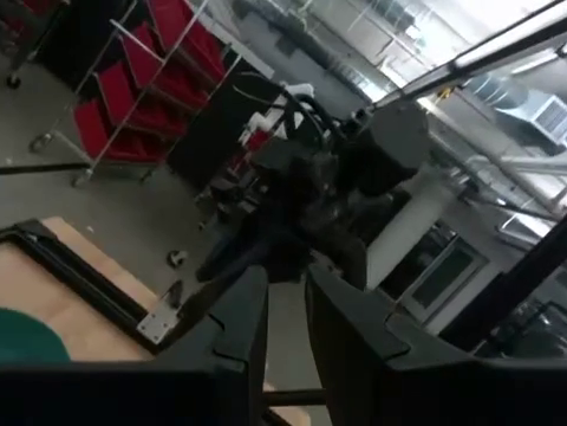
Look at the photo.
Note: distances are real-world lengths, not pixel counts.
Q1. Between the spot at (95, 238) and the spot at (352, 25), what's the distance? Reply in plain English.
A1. Just about 2.94 m.

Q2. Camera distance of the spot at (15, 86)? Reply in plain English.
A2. I'd say 3.57 m.

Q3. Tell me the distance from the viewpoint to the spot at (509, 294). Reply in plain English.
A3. Maybe 0.65 m.

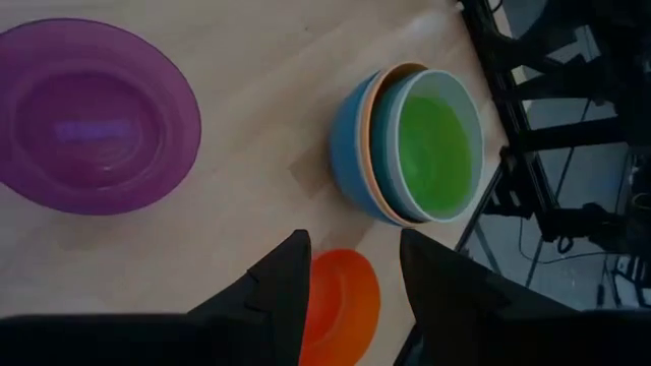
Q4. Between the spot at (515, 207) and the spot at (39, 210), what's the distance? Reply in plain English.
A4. Just about 0.85 m.

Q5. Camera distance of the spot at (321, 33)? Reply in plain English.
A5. I'd say 0.37 m.

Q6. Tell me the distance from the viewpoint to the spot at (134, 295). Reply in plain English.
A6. Maybe 0.24 m.

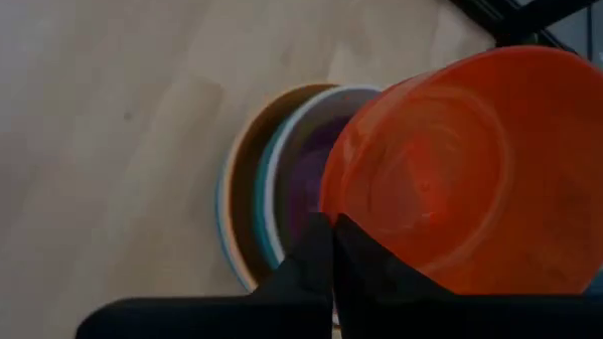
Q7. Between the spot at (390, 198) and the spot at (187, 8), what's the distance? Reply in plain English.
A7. Just about 0.25 m.

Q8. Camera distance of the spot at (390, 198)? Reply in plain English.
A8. I'd say 0.15 m.

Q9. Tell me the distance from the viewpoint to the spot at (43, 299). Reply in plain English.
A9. Maybe 0.21 m.

